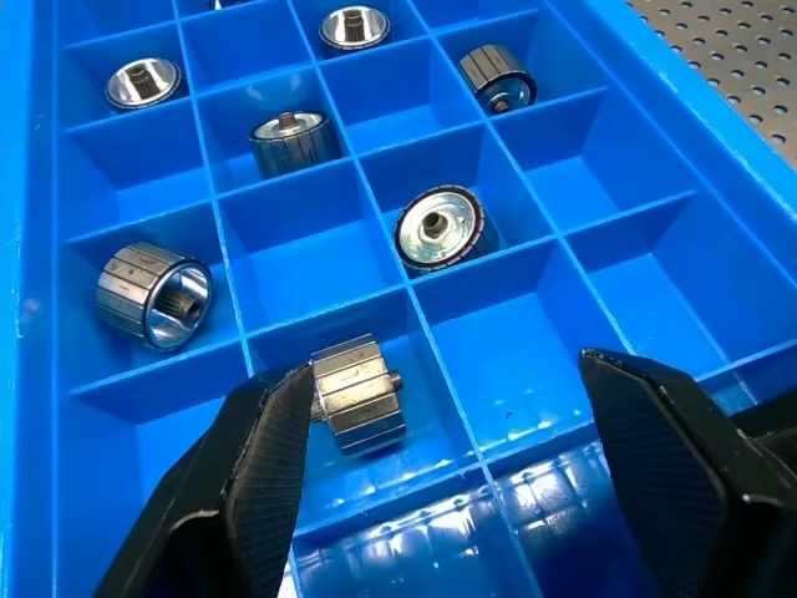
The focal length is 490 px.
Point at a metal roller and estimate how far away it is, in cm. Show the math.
Pixel: (153, 293)
Opposite edges: (133, 334), (174, 253)
Span in pixels = sqrt((174 - 133)^2 + (334 - 253)^2) = 91 px
Real span ≈ 3.0 cm
Distance from the camera = focal length * real span / span in pixels = 490 * 3.0 / 91 = 16.2 cm
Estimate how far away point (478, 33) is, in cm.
21.2
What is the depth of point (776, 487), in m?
0.060
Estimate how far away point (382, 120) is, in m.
0.233
